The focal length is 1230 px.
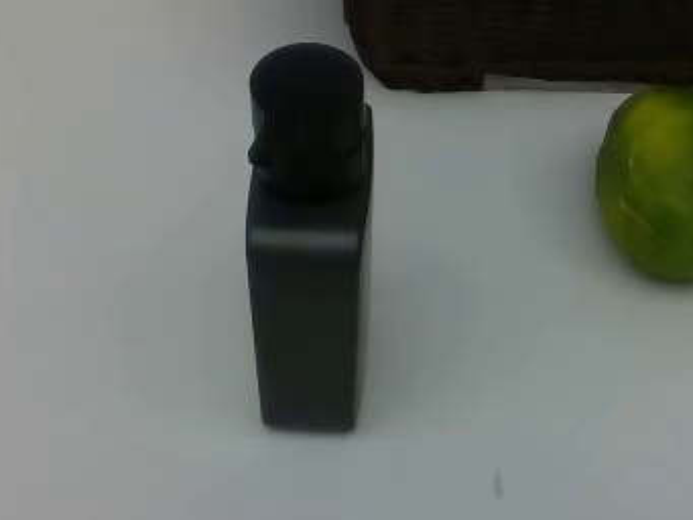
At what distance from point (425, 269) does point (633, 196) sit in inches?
3.30

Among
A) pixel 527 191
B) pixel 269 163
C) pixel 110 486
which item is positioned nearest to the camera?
pixel 269 163

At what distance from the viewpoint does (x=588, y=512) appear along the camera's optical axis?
41.4cm

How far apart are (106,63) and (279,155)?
0.785 feet

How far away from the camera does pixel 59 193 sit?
19.85 inches

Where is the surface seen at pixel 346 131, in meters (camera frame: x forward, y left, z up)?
(0.342, 0.000, 0.035)

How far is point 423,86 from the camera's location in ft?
1.770

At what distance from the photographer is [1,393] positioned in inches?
17.35

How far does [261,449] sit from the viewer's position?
1.402ft

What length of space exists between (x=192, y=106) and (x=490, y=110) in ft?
0.425

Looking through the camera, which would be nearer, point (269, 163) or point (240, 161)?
point (269, 163)

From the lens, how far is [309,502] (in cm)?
41.4

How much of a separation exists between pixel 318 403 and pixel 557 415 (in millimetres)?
89

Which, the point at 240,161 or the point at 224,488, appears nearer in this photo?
the point at 224,488

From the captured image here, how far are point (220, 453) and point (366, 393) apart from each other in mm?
58

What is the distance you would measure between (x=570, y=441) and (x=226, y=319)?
135 mm

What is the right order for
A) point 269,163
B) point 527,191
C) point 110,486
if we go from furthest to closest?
point 527,191, point 110,486, point 269,163

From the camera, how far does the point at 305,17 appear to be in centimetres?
58.0

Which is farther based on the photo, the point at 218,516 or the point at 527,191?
the point at 527,191

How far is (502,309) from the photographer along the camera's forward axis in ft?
1.546

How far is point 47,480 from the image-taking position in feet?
1.370

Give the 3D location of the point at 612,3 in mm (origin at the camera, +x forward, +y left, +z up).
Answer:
(497, -106, 102)

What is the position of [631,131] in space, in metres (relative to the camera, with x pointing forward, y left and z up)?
(0.466, -0.107, 0.048)
